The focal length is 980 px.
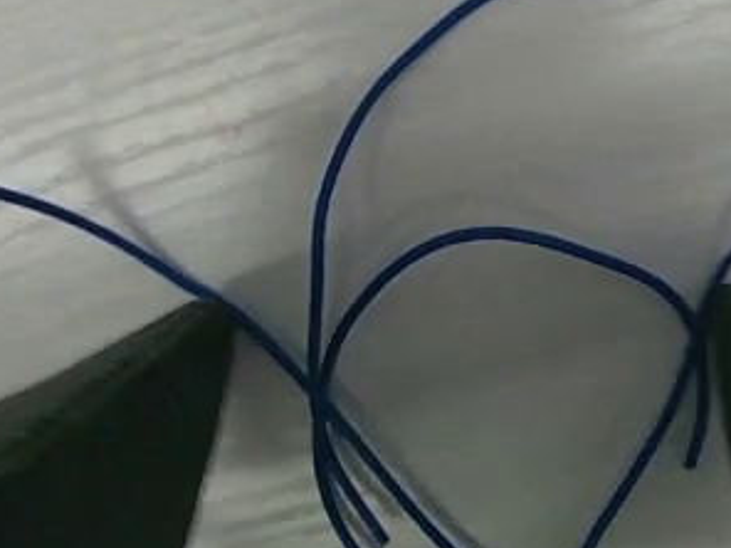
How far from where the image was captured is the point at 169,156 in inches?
6.06

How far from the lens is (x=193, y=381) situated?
0.448 ft

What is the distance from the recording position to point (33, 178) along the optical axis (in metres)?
0.158

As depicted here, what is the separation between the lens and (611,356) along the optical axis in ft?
0.500

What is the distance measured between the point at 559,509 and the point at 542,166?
5.7 centimetres

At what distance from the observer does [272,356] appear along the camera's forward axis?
0.521ft

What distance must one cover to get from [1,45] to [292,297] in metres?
0.058

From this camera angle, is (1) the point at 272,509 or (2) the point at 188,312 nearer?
(2) the point at 188,312

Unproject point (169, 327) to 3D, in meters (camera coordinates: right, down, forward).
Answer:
(-0.025, 0.007, 0.134)

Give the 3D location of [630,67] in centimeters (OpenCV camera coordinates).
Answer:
(4.0, -3.1, 14.1)

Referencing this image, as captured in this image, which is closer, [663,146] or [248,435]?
[663,146]

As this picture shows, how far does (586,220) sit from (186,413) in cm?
6.4

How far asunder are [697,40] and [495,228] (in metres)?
0.042

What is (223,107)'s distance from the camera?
151 millimetres

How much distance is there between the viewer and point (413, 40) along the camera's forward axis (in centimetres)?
14.4

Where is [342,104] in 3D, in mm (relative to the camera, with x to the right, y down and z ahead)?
(-3, -26, 148)

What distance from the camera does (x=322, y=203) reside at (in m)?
0.151

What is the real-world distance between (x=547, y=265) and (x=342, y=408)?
0.040 meters

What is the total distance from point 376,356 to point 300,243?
0.071 ft

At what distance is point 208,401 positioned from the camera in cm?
14.3

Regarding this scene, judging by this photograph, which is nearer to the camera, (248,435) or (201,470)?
(201,470)
